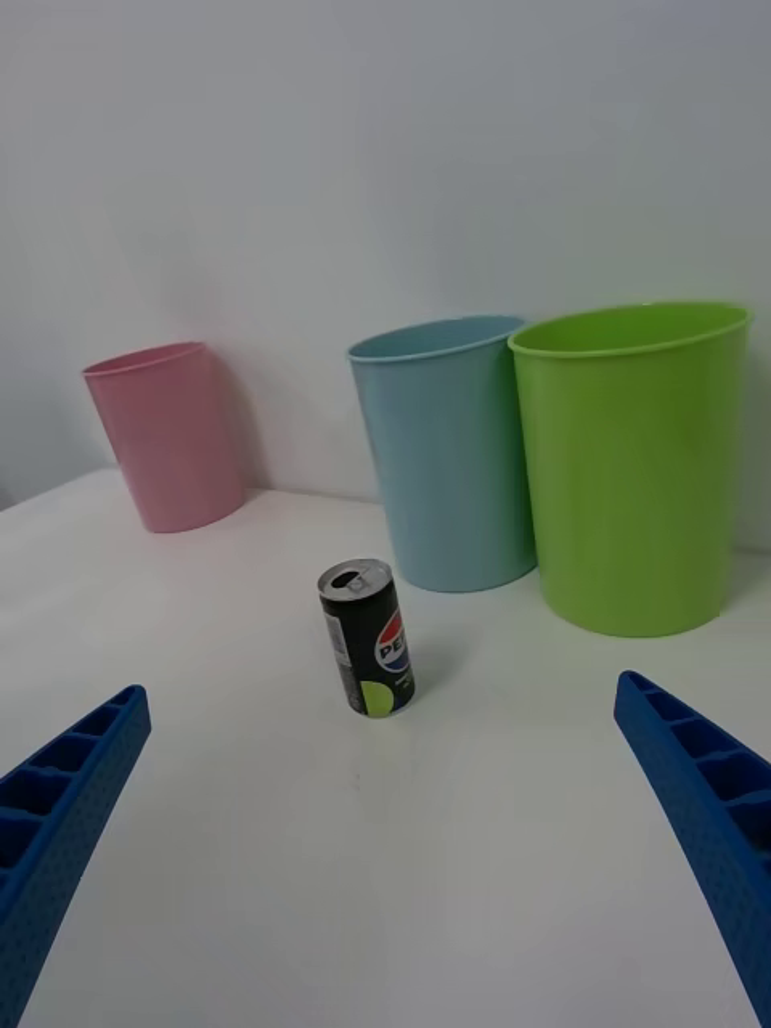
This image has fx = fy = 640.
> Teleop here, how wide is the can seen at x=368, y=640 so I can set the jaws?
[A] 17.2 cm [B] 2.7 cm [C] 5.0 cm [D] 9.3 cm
C
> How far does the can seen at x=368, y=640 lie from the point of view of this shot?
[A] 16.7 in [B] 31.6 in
A
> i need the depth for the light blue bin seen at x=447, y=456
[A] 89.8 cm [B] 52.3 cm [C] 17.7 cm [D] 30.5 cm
B
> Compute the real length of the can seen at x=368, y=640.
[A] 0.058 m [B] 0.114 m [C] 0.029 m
B
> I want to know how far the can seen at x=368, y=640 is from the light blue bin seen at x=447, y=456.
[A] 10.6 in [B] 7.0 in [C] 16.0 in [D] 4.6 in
B
